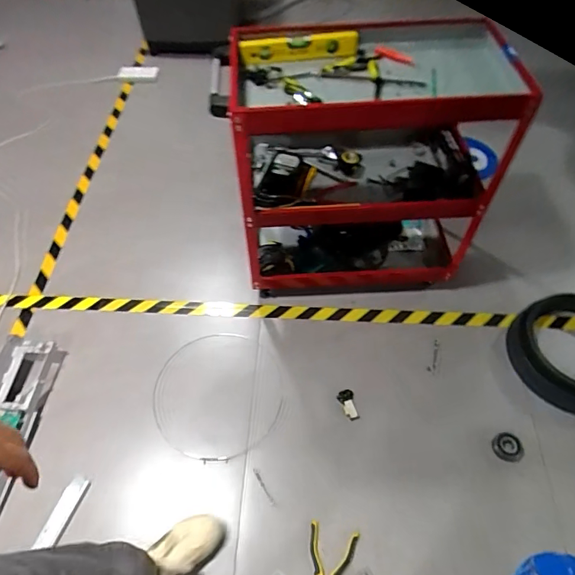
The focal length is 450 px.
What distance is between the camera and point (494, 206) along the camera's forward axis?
1.711 meters

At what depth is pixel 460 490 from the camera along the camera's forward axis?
3.762ft

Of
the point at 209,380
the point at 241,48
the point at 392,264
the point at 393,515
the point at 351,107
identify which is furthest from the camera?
the point at 392,264

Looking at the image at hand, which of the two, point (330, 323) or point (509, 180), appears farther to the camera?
point (509, 180)

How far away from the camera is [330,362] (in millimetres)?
1319

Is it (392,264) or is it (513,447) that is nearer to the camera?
(513,447)

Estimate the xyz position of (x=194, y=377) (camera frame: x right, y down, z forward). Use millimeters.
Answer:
(-279, 272, 1343)

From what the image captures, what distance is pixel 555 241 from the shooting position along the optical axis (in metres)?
1.718

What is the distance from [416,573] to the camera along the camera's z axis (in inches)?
41.79

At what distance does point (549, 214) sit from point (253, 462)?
142.9 centimetres

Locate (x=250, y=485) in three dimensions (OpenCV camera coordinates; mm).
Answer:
(-97, 523, 1175)

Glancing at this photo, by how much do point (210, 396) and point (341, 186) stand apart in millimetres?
714

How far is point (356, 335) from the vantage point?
1375mm

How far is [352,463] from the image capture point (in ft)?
3.884

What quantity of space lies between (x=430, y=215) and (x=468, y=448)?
0.628 meters

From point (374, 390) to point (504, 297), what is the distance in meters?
0.531

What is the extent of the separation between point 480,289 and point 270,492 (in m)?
0.900

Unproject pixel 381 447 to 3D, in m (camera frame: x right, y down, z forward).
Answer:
(0.255, 0.432, 1.205)

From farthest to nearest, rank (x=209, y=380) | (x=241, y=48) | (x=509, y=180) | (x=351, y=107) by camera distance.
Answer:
(x=509, y=180), (x=209, y=380), (x=241, y=48), (x=351, y=107)

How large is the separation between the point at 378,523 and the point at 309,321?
0.589 m

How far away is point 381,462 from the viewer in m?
1.187

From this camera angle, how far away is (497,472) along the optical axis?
1161 mm

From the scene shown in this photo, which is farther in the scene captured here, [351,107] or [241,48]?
[241,48]
